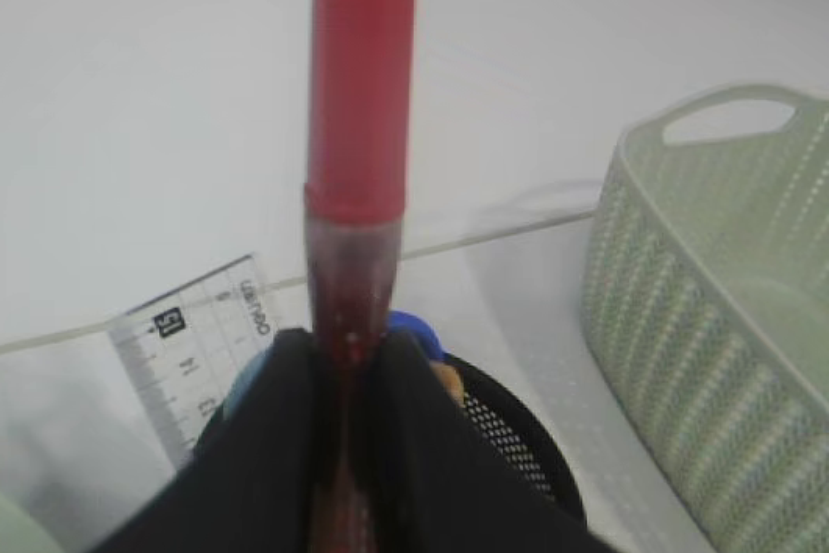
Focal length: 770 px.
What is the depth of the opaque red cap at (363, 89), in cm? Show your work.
Actual size ≈ 1.2 cm
Endpoints: (311, 87), (408, 91)
Apparent size = √((408 − 311)² + (91 − 87)²) = 97 px
Distance from the camera = focal length × actual size ÷ apparent size = 770 × 1.2 ÷ 97 = 9.5 cm
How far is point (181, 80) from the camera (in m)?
0.456
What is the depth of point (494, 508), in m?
0.073
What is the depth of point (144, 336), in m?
0.137
